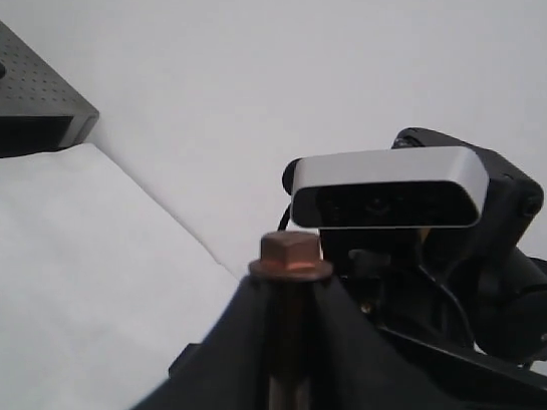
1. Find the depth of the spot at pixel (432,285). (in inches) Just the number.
8.5
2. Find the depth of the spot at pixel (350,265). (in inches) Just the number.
8.6
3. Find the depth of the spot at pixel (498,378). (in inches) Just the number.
6.2
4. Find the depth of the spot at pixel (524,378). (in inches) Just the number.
6.2
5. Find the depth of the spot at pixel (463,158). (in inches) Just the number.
6.7
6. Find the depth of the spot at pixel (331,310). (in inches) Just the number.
3.8
